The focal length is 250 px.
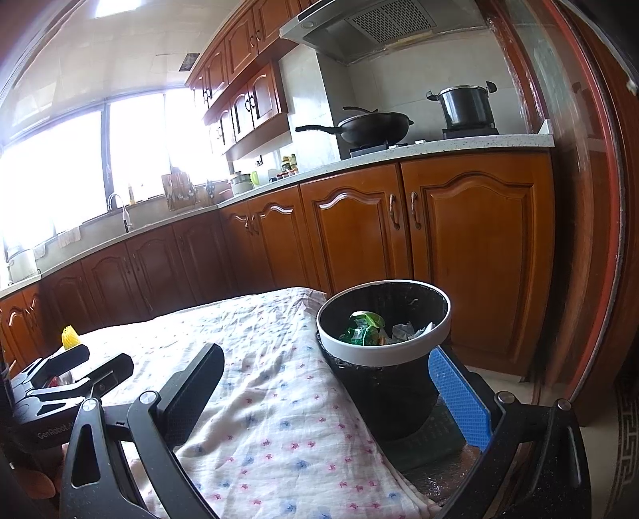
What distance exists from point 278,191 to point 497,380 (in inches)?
47.28

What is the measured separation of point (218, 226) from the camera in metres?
1.62

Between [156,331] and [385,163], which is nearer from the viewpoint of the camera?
[156,331]

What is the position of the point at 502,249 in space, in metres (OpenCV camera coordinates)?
(0.489, -0.066, 0.542)

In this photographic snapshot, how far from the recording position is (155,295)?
1.34m

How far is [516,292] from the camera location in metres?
0.54

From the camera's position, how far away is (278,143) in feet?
5.87

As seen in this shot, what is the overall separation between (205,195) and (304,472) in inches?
83.68

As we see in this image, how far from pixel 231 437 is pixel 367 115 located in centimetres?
104.3

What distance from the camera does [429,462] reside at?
0.994 ft

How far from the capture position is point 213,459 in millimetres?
172

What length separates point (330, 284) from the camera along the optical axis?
1.07 metres

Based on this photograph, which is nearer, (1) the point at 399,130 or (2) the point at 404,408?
(2) the point at 404,408

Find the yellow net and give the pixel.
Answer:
(70,338)

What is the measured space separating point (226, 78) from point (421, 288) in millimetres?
1961

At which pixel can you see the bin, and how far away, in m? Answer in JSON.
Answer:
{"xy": [385, 347], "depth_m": 0.268}

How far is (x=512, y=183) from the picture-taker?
1.504ft

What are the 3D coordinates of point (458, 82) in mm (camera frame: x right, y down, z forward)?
(652, -932, 782)

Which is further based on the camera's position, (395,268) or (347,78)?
(347,78)
